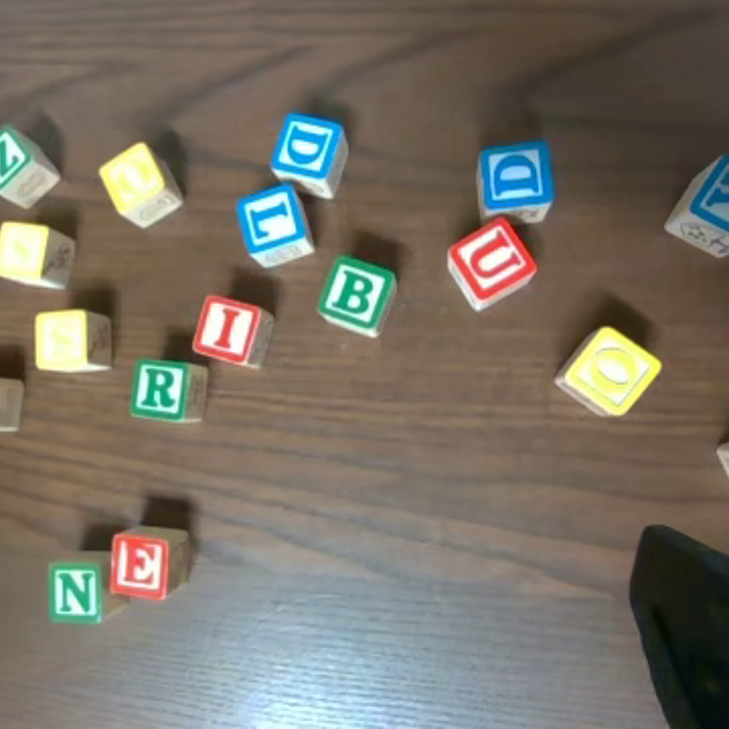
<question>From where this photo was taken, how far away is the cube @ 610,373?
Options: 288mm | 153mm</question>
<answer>288mm</answer>
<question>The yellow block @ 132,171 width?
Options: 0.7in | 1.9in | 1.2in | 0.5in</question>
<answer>1.2in</answer>
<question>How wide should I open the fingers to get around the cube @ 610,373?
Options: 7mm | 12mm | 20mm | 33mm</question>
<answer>33mm</answer>
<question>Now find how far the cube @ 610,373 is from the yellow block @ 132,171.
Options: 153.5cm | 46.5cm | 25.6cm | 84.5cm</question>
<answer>25.6cm</answer>
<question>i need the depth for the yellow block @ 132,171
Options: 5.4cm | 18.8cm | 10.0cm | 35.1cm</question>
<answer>35.1cm</answer>
